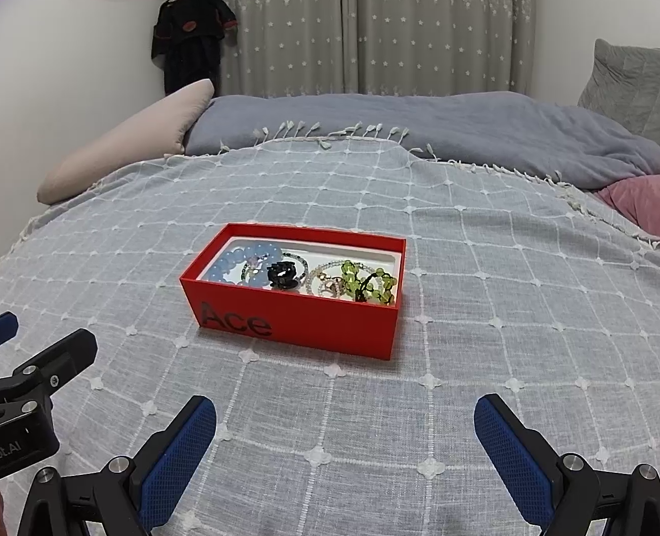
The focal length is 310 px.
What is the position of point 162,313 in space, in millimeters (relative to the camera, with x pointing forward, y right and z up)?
(289, -174, -42)

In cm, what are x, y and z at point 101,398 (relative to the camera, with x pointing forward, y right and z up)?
(20.5, -20.7, -10.6)

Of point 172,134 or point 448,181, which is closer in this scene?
point 448,181

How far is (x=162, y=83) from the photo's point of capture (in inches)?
70.32

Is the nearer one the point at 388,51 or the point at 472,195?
the point at 472,195

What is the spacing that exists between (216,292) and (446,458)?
209mm

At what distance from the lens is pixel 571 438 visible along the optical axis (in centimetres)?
15.5

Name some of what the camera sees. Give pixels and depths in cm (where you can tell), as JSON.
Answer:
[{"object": "pale blue bead bracelet", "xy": [238, 264]}, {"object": "black hair clip", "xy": [282, 274], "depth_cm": 24.7}, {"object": "clear bead bracelet", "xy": [327, 281]}, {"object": "green bead bracelet", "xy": [365, 281]}]

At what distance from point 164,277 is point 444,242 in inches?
13.46

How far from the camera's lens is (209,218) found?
17.78 inches

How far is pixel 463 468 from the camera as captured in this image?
156 mm

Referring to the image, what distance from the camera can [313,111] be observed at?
2.603ft

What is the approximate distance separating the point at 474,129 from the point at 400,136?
0.965 ft

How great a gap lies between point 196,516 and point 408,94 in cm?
234.9

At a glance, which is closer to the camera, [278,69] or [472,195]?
[472,195]

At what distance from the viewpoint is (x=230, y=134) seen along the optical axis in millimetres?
760

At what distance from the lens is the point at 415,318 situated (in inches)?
10.65

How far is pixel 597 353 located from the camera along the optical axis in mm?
214
